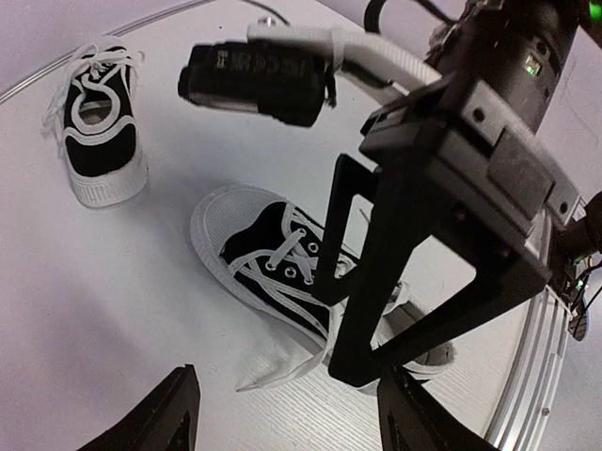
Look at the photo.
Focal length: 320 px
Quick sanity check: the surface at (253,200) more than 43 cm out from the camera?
no

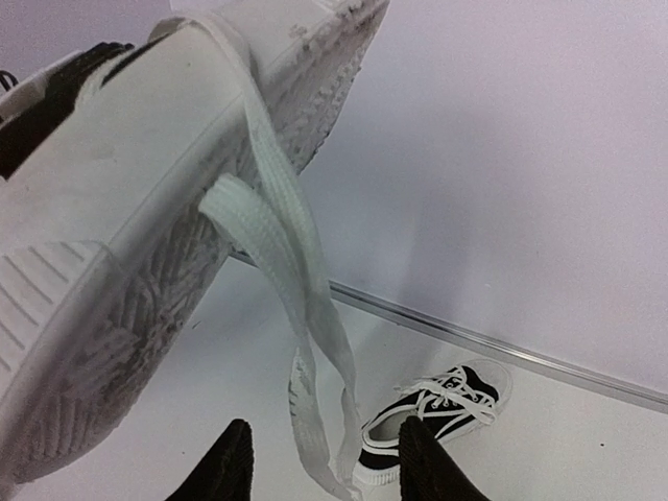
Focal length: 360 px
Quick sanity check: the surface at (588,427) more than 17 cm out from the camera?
yes

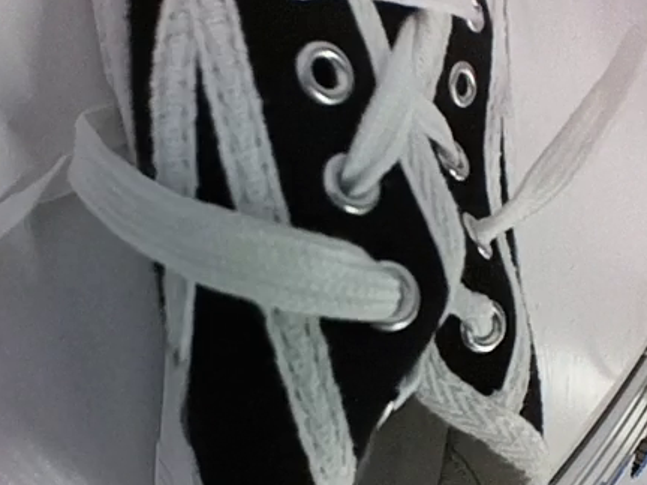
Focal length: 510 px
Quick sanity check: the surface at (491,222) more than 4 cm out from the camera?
yes

